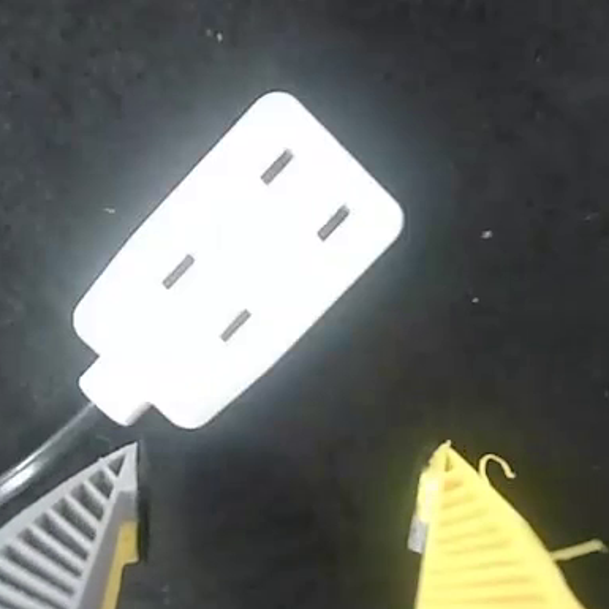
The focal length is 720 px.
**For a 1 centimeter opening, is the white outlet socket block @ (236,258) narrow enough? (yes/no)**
No

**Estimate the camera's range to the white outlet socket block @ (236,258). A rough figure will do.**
~0.12 meters

